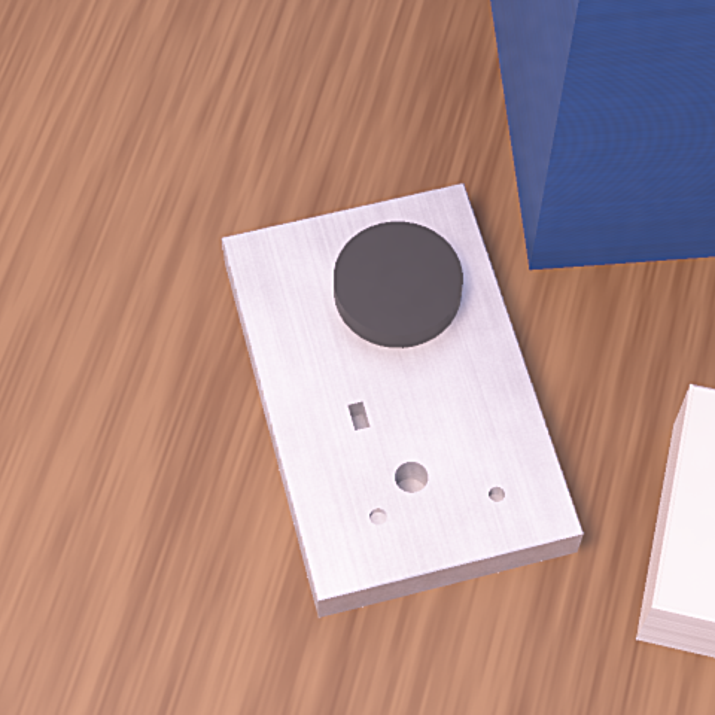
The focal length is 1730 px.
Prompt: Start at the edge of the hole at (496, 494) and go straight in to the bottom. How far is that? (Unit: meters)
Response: ~0.007 m

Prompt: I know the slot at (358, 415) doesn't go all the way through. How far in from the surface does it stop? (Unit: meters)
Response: ~0.011 m

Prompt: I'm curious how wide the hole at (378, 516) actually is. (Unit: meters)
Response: ~0.006 m

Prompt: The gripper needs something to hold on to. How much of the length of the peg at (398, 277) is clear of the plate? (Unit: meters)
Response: ~0.010 m

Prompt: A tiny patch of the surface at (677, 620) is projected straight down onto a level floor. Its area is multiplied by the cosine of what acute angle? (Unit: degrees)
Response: ~89°

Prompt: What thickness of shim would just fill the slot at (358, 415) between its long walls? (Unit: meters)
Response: ~0.006 m

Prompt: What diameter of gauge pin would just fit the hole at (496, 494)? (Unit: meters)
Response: ~0.006 m

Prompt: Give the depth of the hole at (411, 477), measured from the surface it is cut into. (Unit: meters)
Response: ~0.016 m

